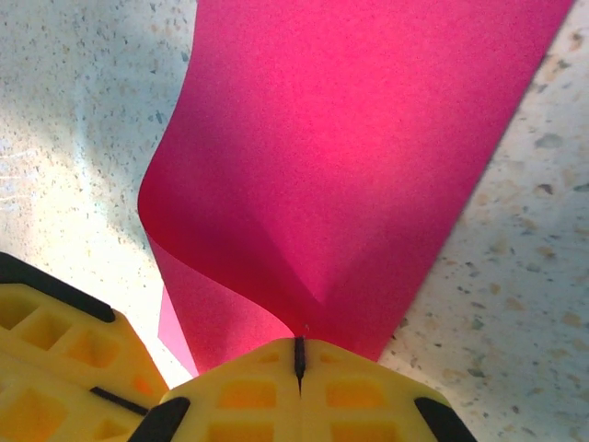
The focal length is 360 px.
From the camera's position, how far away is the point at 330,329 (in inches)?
3.96

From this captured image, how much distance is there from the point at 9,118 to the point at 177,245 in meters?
0.212

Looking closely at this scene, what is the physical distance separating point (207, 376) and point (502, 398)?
6.3cm

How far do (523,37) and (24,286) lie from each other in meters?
0.125

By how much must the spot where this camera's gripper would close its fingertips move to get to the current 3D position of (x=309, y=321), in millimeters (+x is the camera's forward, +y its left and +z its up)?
(12, -3, 6)

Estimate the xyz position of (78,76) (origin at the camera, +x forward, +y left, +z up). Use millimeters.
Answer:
(169, 103, 70)

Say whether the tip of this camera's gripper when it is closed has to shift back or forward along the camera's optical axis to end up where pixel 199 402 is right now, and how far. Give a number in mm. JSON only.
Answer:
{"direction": "back", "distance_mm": 31}

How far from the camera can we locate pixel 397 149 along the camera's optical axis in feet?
0.260

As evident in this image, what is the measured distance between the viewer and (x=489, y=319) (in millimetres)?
75

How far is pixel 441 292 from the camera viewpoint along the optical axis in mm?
80

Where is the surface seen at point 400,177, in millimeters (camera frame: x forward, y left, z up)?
(80, -23, 11)

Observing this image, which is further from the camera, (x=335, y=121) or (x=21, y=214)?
(x=21, y=214)

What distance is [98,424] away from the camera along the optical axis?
0.075 metres

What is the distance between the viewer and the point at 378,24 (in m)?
0.076

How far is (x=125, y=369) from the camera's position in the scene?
89 millimetres

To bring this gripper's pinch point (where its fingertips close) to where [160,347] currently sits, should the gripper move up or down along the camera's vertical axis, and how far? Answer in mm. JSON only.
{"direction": "down", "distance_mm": 26}

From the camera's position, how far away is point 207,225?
0.121m

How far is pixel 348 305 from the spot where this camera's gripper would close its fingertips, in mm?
18

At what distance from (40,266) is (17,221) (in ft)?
0.158

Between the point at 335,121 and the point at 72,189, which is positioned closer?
the point at 335,121

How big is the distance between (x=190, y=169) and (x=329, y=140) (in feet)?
0.180

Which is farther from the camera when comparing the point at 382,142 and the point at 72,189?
the point at 72,189

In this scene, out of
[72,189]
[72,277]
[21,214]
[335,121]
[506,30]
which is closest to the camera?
[506,30]

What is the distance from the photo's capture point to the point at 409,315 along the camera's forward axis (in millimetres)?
87

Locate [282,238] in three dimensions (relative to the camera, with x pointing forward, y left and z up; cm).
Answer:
(10.5, 0.4, -0.4)

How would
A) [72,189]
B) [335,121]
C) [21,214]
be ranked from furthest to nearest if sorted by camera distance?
[21,214], [72,189], [335,121]

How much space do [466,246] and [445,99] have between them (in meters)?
0.030
